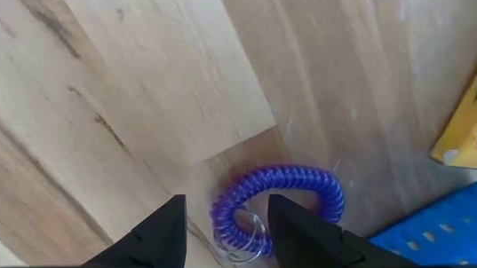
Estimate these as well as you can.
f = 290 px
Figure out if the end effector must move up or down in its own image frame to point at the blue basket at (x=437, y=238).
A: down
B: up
A
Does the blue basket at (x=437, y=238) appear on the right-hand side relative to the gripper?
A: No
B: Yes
B
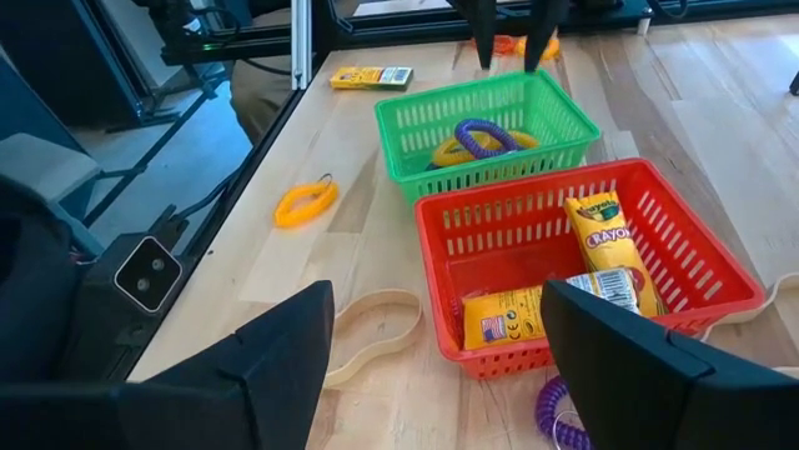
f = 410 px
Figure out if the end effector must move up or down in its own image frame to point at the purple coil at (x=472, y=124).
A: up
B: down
A
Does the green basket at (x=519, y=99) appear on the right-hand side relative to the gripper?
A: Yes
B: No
A
